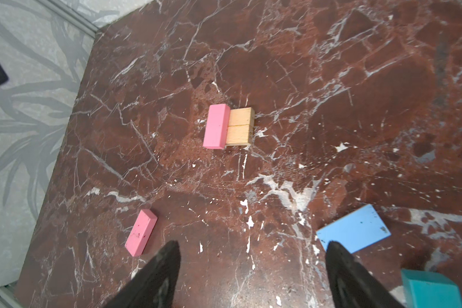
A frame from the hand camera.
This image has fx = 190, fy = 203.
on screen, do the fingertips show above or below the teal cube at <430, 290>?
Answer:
In the image, the fingertips are above the teal cube at <430, 290>.
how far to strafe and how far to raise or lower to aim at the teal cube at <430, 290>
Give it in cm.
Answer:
Move 13.8 centimetres to the right and 7.2 centimetres down.
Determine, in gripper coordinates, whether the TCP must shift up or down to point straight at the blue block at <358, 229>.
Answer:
To aim directly at the blue block at <358, 229>, the end effector must shift, in its own frame, down.
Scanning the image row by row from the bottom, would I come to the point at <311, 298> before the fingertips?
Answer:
Yes.
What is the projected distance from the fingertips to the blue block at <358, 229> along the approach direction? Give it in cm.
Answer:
Looks like 6.7 centimetres.
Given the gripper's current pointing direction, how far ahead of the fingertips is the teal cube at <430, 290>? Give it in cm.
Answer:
1.9 centimetres forward.
